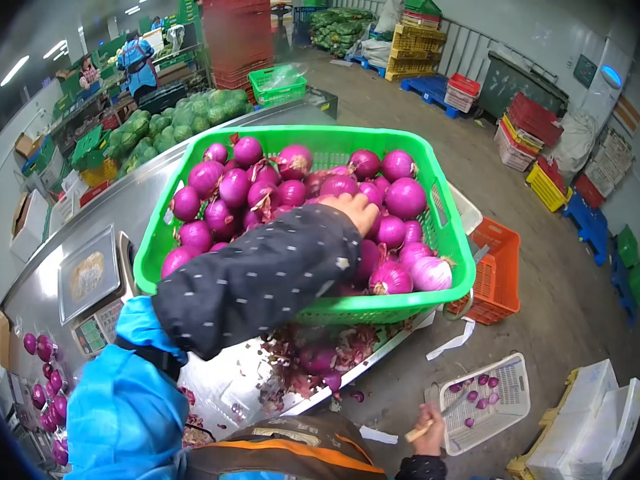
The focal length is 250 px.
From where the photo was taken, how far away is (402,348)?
1.28 metres

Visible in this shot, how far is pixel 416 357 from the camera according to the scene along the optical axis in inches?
49.67

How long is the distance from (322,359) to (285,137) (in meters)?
0.53

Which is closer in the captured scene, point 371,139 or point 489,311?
point 371,139

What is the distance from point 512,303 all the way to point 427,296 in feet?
4.46

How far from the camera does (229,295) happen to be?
200 mm

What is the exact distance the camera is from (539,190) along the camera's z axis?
2.16 m

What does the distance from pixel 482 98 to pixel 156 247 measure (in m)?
4.19

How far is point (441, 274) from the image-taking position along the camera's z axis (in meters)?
0.36

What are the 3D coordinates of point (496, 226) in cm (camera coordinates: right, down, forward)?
(127.6, -9.0, 145.2)

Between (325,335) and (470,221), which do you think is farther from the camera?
(470,221)

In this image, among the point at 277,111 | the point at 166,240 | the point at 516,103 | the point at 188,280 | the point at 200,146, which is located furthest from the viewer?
the point at 516,103

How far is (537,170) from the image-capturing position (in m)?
2.10

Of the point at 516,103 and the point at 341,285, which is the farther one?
the point at 516,103

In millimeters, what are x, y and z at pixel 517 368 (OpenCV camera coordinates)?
(1160, 780, 952)

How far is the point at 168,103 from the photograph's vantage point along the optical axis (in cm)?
211.2

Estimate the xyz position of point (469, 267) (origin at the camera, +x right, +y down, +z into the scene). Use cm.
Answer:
(24.4, 4.6, 34.7)

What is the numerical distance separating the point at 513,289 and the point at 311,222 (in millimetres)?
1612

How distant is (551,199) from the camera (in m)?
2.07

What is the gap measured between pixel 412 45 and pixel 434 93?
1.24 m

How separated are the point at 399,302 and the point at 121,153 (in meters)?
2.52

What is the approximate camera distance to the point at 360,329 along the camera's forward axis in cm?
56.3

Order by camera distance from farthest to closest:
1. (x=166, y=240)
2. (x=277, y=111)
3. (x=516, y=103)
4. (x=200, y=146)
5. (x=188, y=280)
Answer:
(x=516, y=103) → (x=277, y=111) → (x=200, y=146) → (x=166, y=240) → (x=188, y=280)
